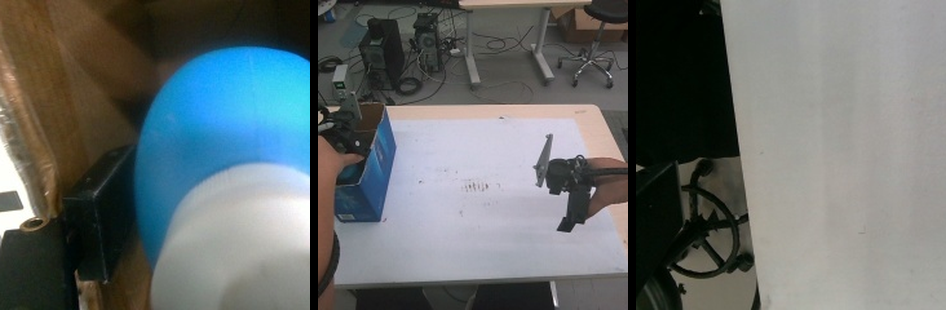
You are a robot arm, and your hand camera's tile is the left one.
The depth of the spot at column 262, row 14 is 18.6 cm.
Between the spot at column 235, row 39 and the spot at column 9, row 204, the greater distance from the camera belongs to the spot at column 9, row 204.
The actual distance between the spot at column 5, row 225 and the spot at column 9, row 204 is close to 2.7 cm.
